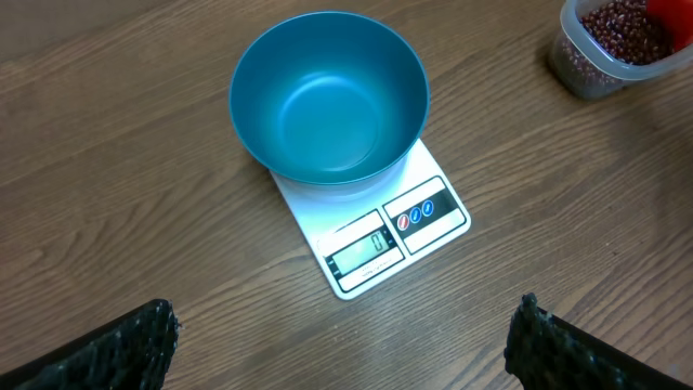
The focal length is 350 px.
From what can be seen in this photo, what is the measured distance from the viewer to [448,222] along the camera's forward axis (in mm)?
346

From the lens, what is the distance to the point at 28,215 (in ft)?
1.193

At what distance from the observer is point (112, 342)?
71 mm

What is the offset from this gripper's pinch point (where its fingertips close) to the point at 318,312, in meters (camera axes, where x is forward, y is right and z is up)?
(0.238, -0.027, -0.077)

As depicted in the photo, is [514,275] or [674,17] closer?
[514,275]

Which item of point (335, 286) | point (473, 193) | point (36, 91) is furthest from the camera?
point (36, 91)

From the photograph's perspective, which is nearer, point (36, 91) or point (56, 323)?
point (56, 323)

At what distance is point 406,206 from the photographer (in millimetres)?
347

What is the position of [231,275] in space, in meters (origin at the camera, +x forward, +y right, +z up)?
(0.344, -0.115, -0.078)

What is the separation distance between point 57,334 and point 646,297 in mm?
564

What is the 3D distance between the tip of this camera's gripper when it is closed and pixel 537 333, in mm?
48

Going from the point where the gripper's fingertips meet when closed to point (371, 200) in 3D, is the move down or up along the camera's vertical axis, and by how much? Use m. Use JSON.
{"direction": "up", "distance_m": 0.029}

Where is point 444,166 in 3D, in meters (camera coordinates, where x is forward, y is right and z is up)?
(0.383, 0.105, 0.032)

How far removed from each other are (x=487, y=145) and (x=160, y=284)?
370 mm

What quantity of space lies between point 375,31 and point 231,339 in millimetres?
313

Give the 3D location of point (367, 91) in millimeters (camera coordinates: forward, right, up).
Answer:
(360, 20, 107)

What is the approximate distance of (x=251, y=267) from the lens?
347mm

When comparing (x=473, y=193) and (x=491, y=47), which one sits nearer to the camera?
(x=473, y=193)

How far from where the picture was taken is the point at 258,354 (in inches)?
12.66

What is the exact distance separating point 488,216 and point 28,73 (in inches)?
22.14

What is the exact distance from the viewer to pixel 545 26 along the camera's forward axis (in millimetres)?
446

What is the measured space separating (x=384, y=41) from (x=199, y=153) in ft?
0.748

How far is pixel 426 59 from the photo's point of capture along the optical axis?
429mm

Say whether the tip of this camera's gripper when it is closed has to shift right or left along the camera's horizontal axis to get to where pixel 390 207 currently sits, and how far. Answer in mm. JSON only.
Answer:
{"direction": "right", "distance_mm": 42}

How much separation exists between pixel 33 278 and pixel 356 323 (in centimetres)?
32.0

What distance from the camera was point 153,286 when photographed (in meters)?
0.341

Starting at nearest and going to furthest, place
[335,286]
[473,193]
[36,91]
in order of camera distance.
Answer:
1. [335,286]
2. [473,193]
3. [36,91]
